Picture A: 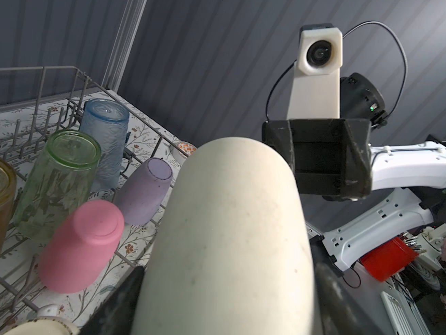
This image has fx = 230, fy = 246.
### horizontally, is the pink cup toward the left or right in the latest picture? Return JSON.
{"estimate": "left"}

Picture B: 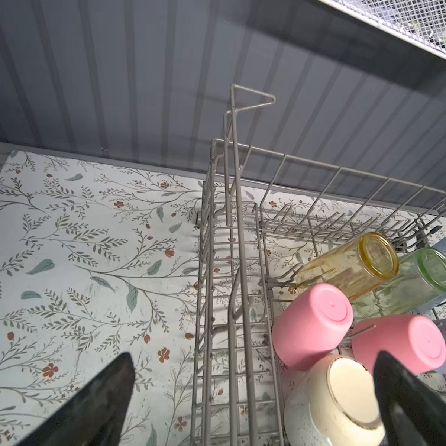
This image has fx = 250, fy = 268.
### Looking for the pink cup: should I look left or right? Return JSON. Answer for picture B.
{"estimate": "right"}

